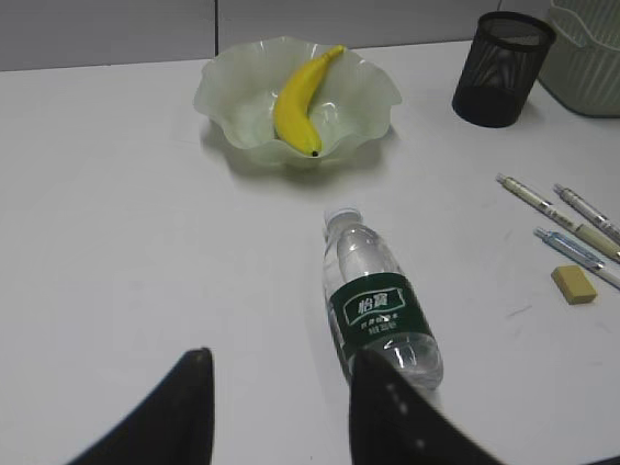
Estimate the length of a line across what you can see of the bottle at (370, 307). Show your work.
Real size: about 6.8 cm
Opposite edges: (328, 322), (414, 293)
Size in pixels = sqrt((414 - 328)^2 + (322 - 293)^2) = 91 px
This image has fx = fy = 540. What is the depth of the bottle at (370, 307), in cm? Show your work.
Depth = focal length * real size / size in pixels = 540 * 6.8 / 91 = 40.4 cm
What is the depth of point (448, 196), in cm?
53.8
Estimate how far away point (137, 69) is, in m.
0.670
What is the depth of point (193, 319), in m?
0.423
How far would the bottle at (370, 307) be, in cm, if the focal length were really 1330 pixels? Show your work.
Depth = focal length * real size / size in pixels = 1330 * 6.8 / 91 = 99.4 cm
